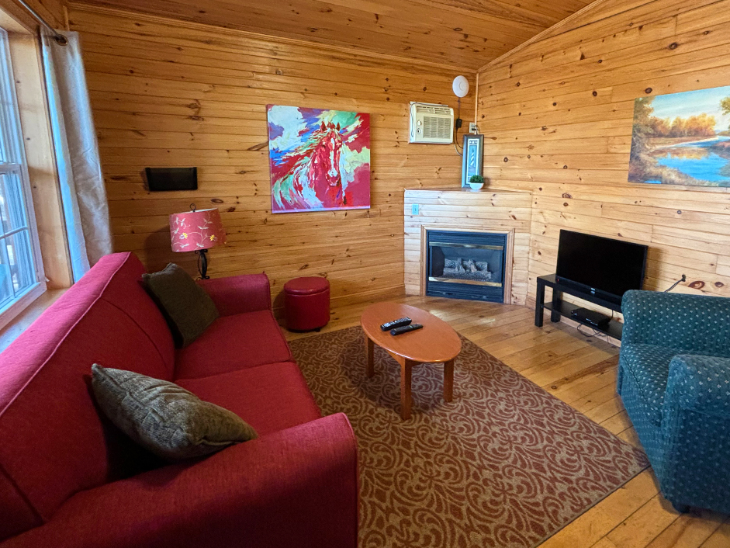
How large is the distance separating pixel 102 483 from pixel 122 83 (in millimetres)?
2893

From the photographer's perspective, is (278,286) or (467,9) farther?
(278,286)

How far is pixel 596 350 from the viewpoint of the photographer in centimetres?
320

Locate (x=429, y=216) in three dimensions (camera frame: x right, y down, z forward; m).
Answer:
(0.67, -0.59, 4.32)

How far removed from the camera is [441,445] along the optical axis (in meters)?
2.17

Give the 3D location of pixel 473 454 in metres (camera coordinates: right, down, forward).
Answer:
(0.55, 0.91, 2.10)

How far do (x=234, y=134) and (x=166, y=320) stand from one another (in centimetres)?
178

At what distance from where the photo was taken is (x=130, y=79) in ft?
9.96

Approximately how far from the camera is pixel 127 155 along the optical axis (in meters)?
3.13

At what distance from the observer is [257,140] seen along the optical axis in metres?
3.53

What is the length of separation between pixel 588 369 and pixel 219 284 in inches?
103

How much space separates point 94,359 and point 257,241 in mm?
2406

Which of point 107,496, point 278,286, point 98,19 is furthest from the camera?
point 278,286

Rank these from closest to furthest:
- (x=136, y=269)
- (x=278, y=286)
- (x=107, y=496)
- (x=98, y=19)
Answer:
(x=107, y=496)
(x=136, y=269)
(x=98, y=19)
(x=278, y=286)

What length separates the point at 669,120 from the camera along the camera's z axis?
2.78 m

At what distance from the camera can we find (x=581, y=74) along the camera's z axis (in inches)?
133

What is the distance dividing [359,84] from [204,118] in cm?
142

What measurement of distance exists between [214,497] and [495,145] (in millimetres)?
4178

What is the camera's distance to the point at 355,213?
4111 mm

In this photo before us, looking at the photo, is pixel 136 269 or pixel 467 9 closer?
pixel 136 269

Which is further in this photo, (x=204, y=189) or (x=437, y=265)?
(x=437, y=265)

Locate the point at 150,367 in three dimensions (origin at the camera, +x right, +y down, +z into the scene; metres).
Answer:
(-0.87, 0.38, 1.70)

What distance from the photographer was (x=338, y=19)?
3.23 meters
